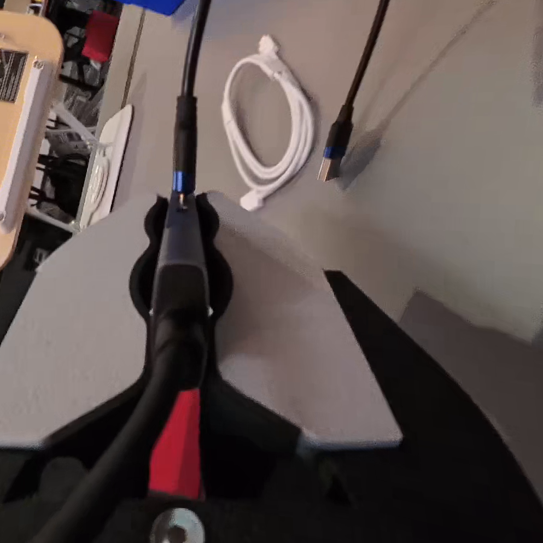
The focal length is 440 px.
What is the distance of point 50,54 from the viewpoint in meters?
0.48

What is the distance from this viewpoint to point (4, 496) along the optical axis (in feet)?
0.18

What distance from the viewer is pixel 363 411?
73 millimetres

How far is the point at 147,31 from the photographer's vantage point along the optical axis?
0.58 meters

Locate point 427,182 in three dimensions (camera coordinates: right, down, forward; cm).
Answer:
(5.9, -3.7, 18.7)

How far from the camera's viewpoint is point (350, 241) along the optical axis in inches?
8.42

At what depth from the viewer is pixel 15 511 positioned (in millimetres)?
49

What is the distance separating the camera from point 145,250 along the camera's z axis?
3.82 inches

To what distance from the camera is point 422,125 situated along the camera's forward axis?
0.19 m

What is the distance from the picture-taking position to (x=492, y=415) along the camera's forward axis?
157mm
